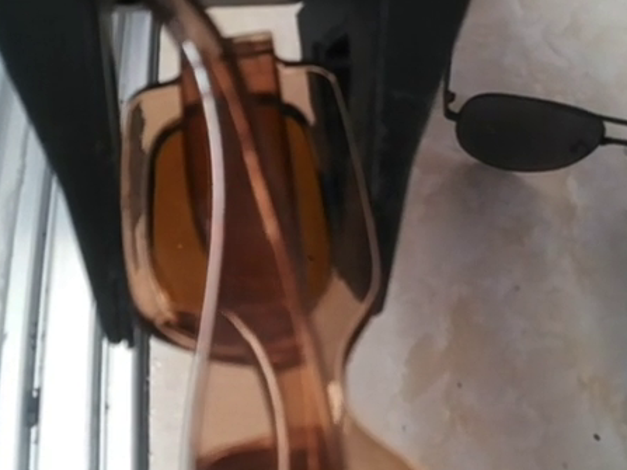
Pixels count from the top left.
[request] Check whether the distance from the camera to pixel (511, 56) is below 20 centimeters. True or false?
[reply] false
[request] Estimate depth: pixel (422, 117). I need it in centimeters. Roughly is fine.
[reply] 13 centimeters
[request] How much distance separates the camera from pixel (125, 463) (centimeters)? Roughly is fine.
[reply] 27 centimeters
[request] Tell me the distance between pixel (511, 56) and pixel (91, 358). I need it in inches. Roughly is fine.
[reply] 10 inches
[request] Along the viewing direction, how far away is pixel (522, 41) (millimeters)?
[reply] 360 millimeters
